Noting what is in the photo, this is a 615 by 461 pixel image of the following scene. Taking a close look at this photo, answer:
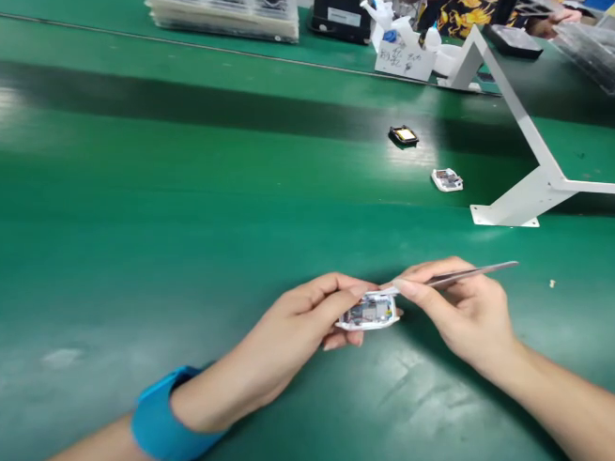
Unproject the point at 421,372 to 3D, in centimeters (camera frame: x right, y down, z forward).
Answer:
(10.3, 17.0, 28.3)

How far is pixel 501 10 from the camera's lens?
37.6 centimetres

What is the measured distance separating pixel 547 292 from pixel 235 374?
31.8 centimetres

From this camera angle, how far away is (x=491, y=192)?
0.373m

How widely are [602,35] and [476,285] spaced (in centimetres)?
60.0

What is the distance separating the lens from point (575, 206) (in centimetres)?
34.6

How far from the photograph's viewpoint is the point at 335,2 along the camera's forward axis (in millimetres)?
525

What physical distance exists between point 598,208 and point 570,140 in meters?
0.210

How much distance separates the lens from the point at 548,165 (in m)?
0.229

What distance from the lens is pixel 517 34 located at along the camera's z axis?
342 mm

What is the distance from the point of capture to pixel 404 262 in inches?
13.14

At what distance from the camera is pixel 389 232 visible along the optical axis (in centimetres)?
35.1

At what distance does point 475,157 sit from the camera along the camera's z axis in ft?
1.358

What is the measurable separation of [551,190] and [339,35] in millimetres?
644

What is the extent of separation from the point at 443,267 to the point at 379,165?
0.250 m

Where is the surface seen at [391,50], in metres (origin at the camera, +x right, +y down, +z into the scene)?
(0.136, -0.437, 0.474)

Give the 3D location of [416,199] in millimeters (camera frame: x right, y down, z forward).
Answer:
(136, -51, 371)
